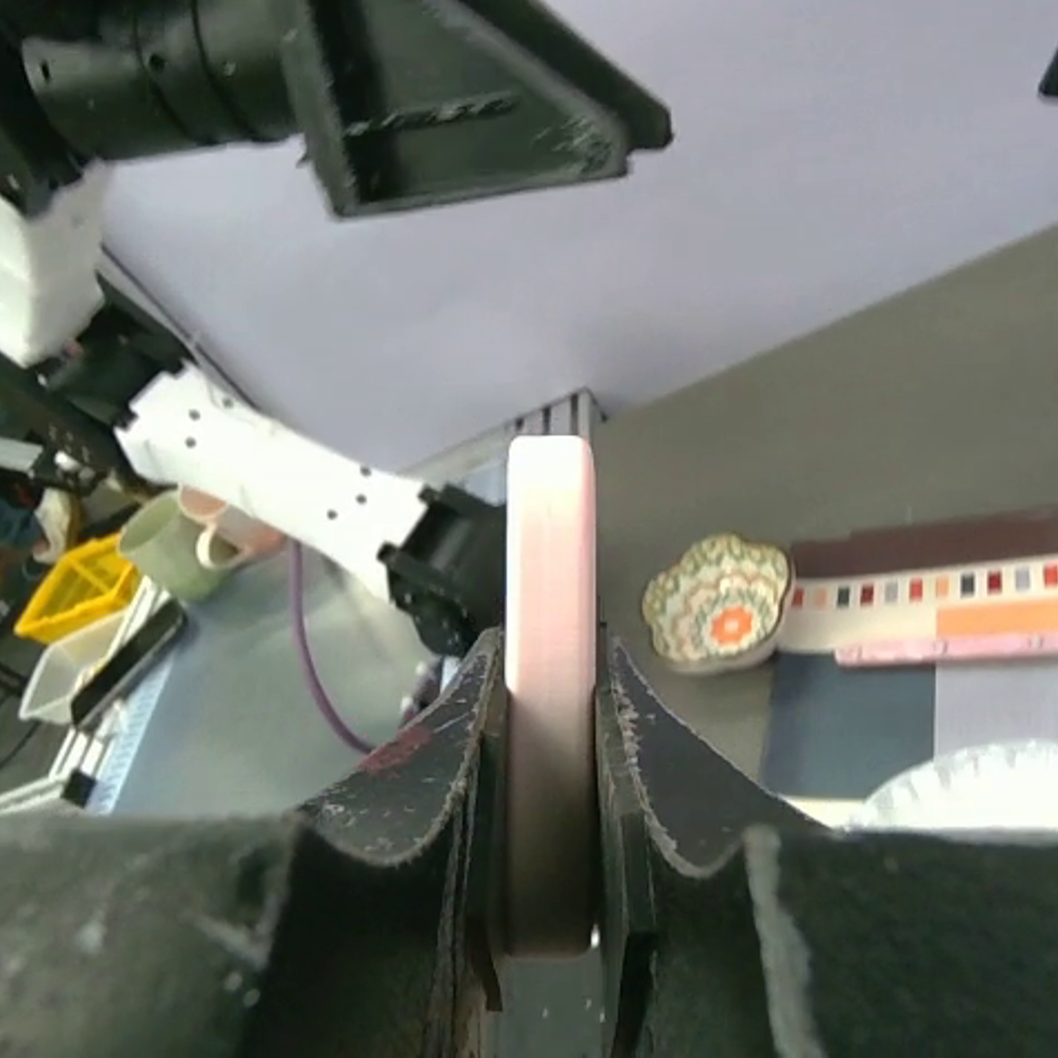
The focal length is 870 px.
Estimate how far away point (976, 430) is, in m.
0.561
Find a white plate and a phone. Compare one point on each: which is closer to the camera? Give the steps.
White plate: pixel (1034, 785), depth ≈ 37.0 cm
Phone: pixel (141, 652), depth ≈ 87.1 cm
Depths: 37.0 < 87.1
Closer: white plate
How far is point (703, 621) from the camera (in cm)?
55.8
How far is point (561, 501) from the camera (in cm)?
11.6
